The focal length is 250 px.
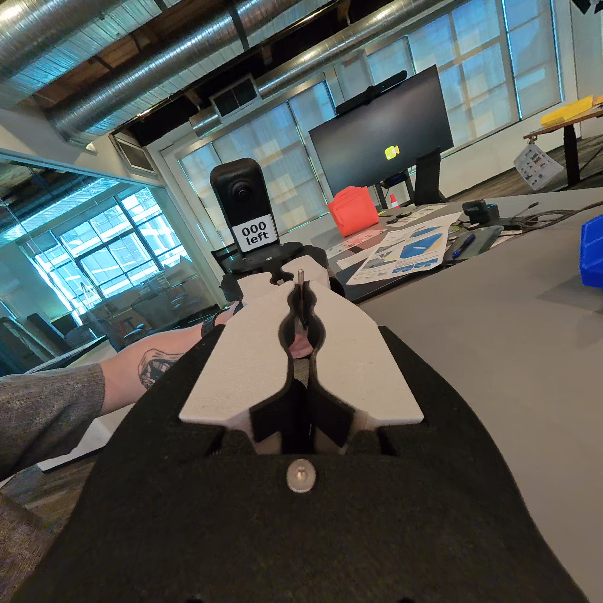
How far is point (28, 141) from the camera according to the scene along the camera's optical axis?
7.443 ft

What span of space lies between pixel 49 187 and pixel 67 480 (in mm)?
3819

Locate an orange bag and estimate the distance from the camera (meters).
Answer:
(354, 212), 1.804 meters

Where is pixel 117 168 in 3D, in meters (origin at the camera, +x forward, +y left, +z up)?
(3.376, 2.449, 1.770)

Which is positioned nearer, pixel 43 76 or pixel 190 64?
pixel 43 76

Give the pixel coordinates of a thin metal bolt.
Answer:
(300, 277)

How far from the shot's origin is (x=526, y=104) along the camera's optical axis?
14.751ft

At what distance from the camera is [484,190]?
4364 millimetres

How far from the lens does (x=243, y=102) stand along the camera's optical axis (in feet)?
11.951

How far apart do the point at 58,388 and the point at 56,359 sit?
2796mm

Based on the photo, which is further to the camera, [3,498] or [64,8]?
[64,8]

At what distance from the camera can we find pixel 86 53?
204.1 centimetres

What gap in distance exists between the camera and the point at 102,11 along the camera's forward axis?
1.801 meters

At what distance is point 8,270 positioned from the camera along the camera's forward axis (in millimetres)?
3649

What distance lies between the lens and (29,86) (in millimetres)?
2085

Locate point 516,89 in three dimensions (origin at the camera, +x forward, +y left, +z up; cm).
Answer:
(443.0, -376.4, 370.4)

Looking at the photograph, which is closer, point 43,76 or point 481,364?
point 481,364

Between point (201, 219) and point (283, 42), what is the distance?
2996 millimetres

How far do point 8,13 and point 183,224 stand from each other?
302.0 centimetres
